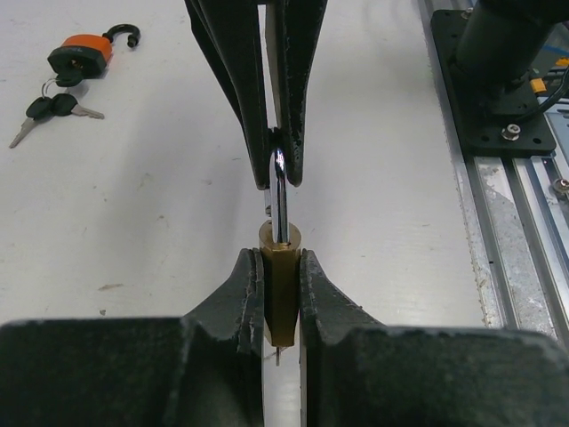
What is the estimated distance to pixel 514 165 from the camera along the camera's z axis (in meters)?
0.271

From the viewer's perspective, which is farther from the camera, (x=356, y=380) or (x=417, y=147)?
(x=417, y=147)

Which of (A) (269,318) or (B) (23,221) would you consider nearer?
(A) (269,318)

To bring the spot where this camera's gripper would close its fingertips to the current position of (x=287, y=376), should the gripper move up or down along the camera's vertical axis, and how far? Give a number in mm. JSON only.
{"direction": "down", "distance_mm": 71}

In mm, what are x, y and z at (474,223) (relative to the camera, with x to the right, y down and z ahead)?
(134, 5, 244)

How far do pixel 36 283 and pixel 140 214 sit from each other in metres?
0.078

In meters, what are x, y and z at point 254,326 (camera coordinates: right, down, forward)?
(-0.007, 0.024, 0.076)

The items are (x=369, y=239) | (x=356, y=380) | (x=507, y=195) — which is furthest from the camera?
(x=507, y=195)

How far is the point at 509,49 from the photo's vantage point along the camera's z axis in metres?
0.270

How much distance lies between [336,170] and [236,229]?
0.291ft

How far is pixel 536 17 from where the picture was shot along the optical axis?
0.795 ft

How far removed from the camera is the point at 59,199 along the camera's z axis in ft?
0.850

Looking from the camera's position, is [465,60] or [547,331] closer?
[547,331]

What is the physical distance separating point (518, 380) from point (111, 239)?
0.828 feet

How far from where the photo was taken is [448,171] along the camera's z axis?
26.5 cm

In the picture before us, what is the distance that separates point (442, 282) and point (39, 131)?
0.341 m

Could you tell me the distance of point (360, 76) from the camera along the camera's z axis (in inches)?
12.75

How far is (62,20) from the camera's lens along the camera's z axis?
387mm

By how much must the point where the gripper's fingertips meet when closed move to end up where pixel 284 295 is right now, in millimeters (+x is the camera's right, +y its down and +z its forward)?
(0, 11, -19)

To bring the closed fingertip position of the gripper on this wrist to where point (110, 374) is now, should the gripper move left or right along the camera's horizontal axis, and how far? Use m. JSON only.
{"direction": "left", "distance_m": 0.016}

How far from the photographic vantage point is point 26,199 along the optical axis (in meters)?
0.260

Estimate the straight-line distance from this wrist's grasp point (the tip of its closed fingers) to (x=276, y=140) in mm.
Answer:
52

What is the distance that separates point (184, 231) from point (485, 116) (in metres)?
0.257

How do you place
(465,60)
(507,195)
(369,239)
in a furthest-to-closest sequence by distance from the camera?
1. (465,60)
2. (507,195)
3. (369,239)

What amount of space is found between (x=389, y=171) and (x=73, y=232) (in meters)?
0.235

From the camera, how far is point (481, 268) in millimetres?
226

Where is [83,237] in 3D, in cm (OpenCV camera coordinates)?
(-14.1, 1.4, 24.2)
